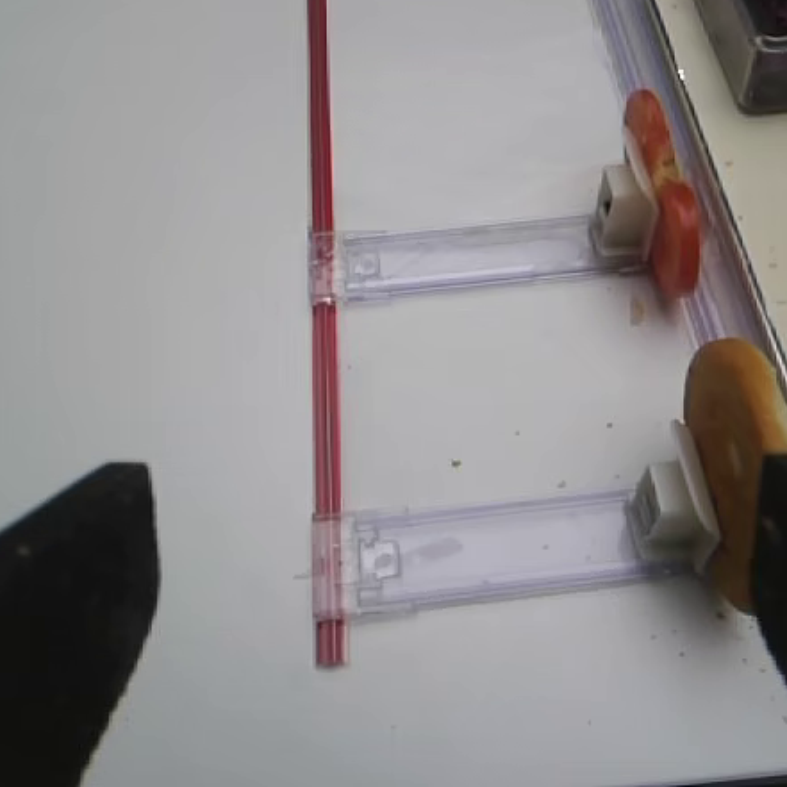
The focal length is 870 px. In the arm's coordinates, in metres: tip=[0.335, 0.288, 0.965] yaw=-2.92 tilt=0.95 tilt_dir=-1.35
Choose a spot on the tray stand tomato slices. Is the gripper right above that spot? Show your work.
Tray stand tomato slices: pixel (662, 216)
Going straight down, the gripper lands at: (449, 741)
Error right in the picture ~ 0.089 m
Error up in the picture ~ 0.184 m
Picture right, in the arm's axes = (cos(yaw), sin(yaw)) = (cos(-2.92), sin(-2.92)) = (-0.976, -0.220)
Picture up, in the arm's axes = (-sin(yaw), cos(yaw)) = (0.220, -0.976)
Move = error right * picture right + error up * picture up = 0.089 * (-0.976, -0.220) + 0.184 * (0.220, -0.976) = (-0.046, -0.199) m
Goal = tip + move = (0.335, 0.288) + (-0.046, -0.199) = (0.289, 0.089) m
Length of the move = sqrt((-0.046)**2 + (-0.199)**2) = 0.204 m
Lined up (within 0.02 m)? 0.204 >= 0.02, so no
